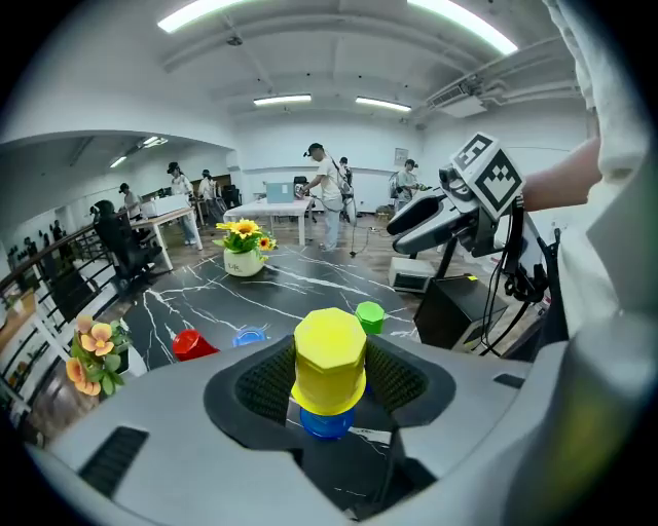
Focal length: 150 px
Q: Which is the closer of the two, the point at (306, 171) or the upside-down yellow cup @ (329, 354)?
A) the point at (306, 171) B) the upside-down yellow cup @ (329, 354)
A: B
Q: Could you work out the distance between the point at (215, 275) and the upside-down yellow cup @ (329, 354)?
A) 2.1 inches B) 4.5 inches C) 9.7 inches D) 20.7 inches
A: D
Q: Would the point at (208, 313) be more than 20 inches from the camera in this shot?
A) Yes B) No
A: B
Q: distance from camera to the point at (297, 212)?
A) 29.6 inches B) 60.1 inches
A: B
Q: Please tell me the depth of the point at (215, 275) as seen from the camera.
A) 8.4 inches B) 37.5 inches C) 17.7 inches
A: C
